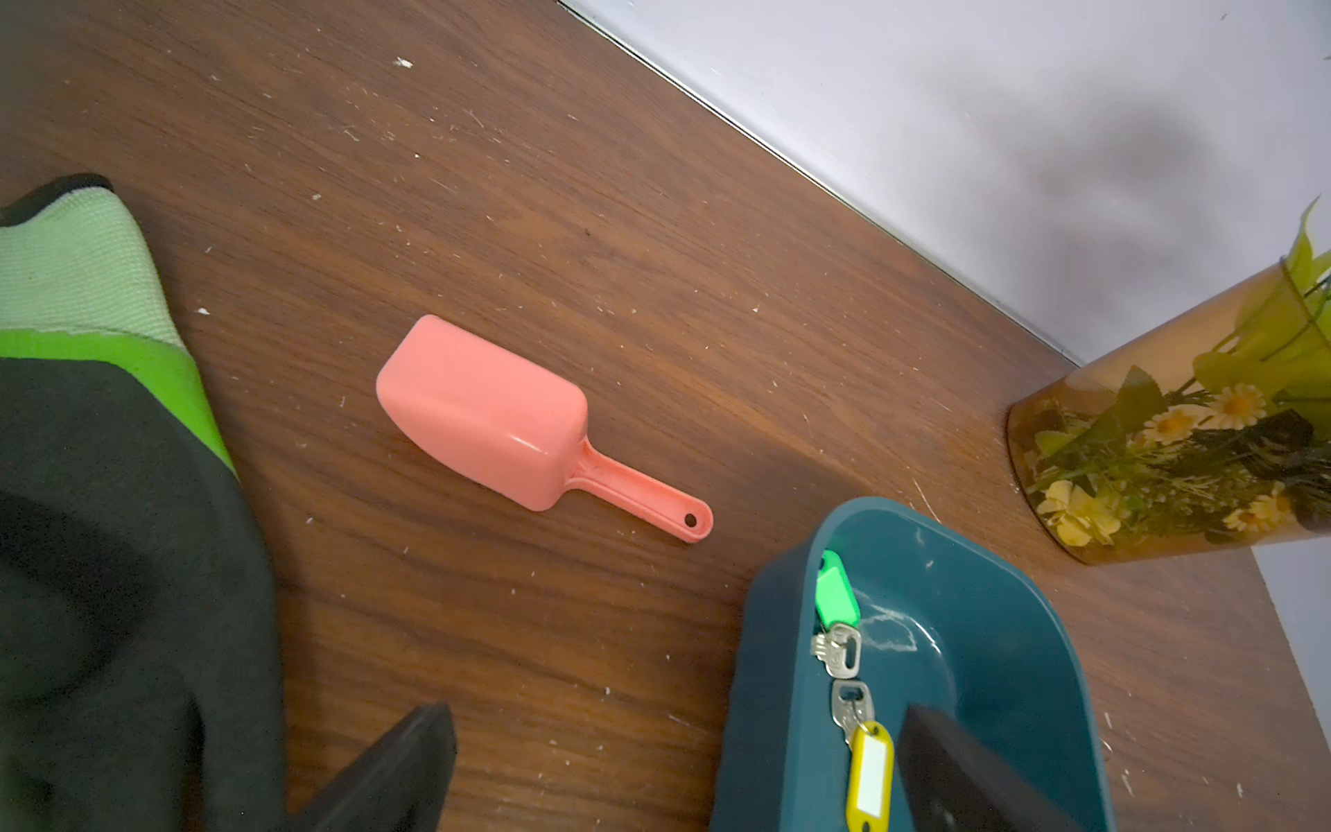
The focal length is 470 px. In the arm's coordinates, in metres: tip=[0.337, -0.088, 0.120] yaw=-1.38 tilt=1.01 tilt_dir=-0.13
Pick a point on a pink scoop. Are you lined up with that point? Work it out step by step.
Pink scoop: at (492, 414)
Going straight down, the gripper lands at: (543, 708)
Offset right in the image ≈ -0.038 m
Offset up in the image ≈ 0.095 m
Image right, in the arm's axes = (cos(yaw), sin(yaw)) = (cos(-1.38), sin(-1.38)) = (0.190, -0.982)
Image up, in the arm's axes = (-sin(yaw), cos(yaw)) = (0.982, 0.190)
Move = offset right · image right + offset up · image up = -0.038 · (0.190, -0.982) + 0.095 · (0.982, 0.190) = (0.086, 0.055) m
Goal = tip + move = (0.337, -0.088) + (0.086, 0.055) = (0.423, -0.033) m
Length of the move = √(0.086² + 0.055²) = 0.102 m
Lined up (within 0.02 m)? 0.102 ≥ 0.02, so no
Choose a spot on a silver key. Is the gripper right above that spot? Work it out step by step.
Silver key: at (834, 643)
Going straight down, the gripper lands at: (543, 708)
Offset right in the image ≈ 0.142 m
Offset up in the image ≈ 0.025 m
Image right, in the arm's axes = (cos(yaw), sin(yaw)) = (cos(-1.38), sin(-1.38)) = (0.190, -0.982)
Image up, in the arm's axes = (-sin(yaw), cos(yaw)) = (0.982, 0.190)
Move = offset right · image right + offset up · image up = 0.142 · (0.190, -0.982) + 0.025 · (0.982, 0.190) = (0.052, -0.135) m
Goal = tip + move = (0.337, -0.088) + (0.052, -0.135) = (0.389, -0.223) m
Length of the move = √(0.052² + (-0.135)²) = 0.145 m
Lined up (within 0.02 m)? 0.145 ≥ 0.02, so no
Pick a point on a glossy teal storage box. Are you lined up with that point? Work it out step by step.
Glossy teal storage box: at (968, 648)
Going straight down, the gripper lands at: (543, 708)
Offset right in the image ≈ 0.222 m
Offset up in the image ≈ 0.024 m
Image right, in the arm's axes = (cos(yaw), sin(yaw)) = (cos(-1.38), sin(-1.38)) = (0.190, -0.982)
Image up, in the arm's axes = (-sin(yaw), cos(yaw)) = (0.982, 0.190)
Move = offset right · image right + offset up · image up = 0.222 · (0.190, -0.982) + 0.024 · (0.982, 0.190) = (0.066, -0.213) m
Goal = tip + move = (0.337, -0.088) + (0.066, -0.213) = (0.403, -0.301) m
Length of the move = √(0.066² + (-0.213)²) = 0.223 m
Lined up (within 0.02 m)? 0.223 ≥ 0.02, so no
